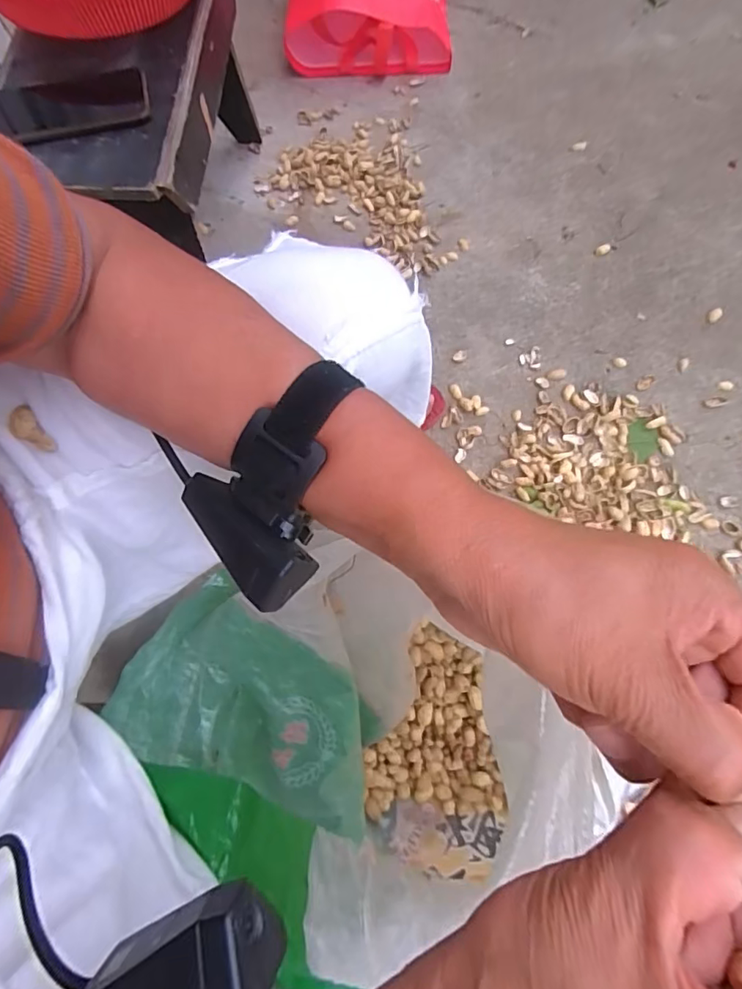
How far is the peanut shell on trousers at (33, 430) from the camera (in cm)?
29.0
